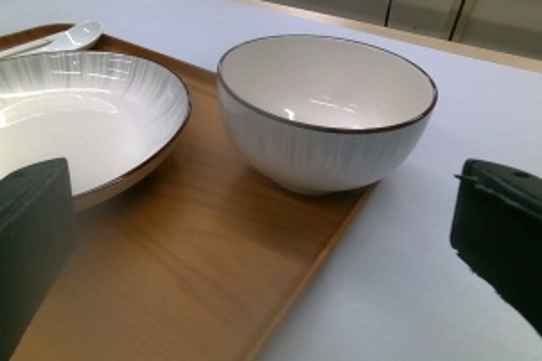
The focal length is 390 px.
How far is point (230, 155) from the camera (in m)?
0.252
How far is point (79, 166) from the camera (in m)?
0.238
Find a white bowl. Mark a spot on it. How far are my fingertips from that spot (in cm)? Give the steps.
Where the fingertips would meet: at (258, 167), depth ~ 11.2 cm
White bowl: at (327, 115), depth ~ 26.6 cm
Ahead = object depth - fingertip depth = 26.6 - 11.2 = 15.4 cm
Right of the fingertips ~ 6.0 cm
Down from the fingertips ~ -2.6 cm
Straight-line distance = sqrt(ahead**2 + right**2 + down**2) = sqrt(15.4**2 + 6.0**2 + (-2.6)**2) = 16.7 cm
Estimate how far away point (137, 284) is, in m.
0.175
